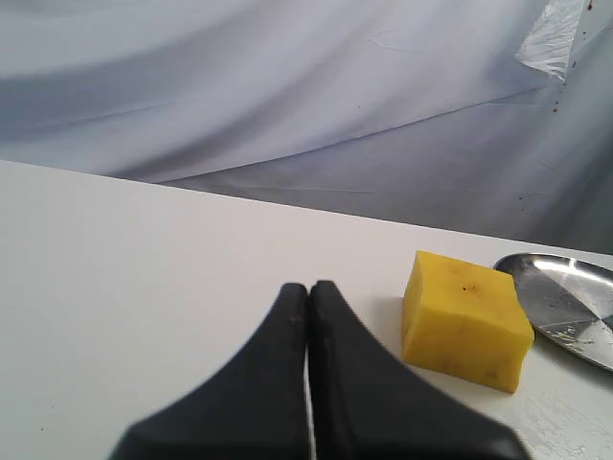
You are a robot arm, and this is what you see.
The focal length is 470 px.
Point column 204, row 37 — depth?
Around 1049 mm.
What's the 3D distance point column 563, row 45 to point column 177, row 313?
Somewhere around 1180 mm.
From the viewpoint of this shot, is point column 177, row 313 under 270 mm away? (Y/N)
N
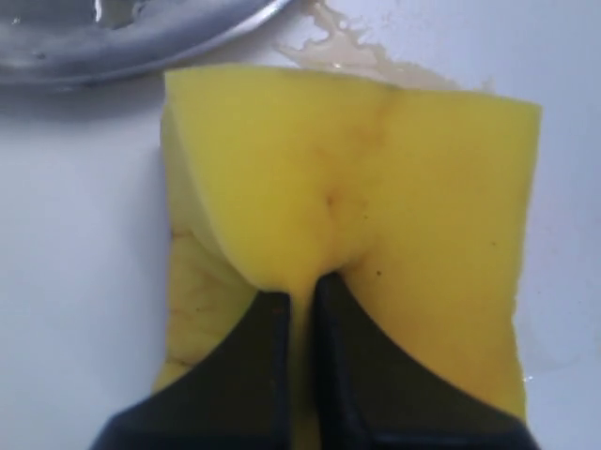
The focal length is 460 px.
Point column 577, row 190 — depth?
Around 194 mm.
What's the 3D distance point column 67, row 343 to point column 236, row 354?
Somewhere around 107 mm.
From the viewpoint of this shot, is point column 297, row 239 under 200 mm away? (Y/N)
Y
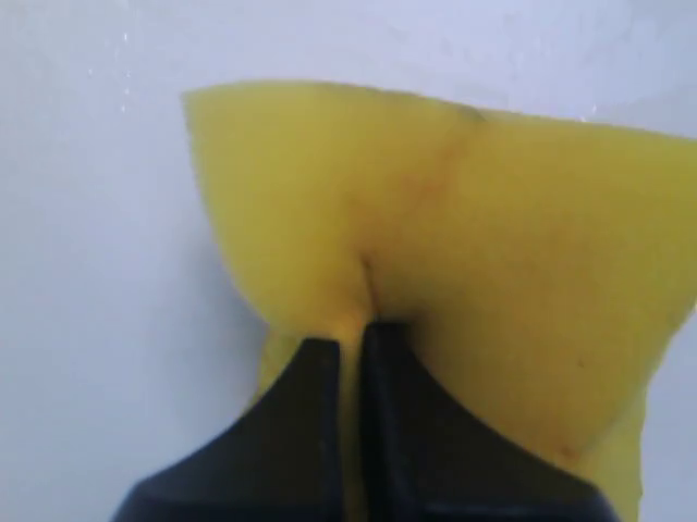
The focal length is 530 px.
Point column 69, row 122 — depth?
Around 155 mm.
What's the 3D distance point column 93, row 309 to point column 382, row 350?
Somewhere around 96 mm.
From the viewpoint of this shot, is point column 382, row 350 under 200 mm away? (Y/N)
Y
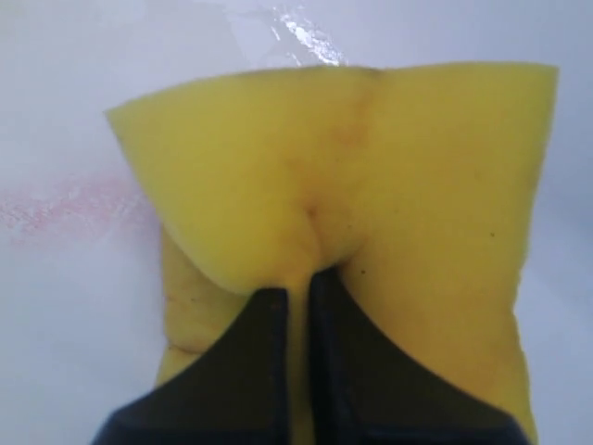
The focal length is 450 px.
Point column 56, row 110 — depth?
Around 141 mm.
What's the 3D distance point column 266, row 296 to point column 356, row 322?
Somewhere around 26 mm.
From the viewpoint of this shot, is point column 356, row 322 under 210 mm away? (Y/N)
Y
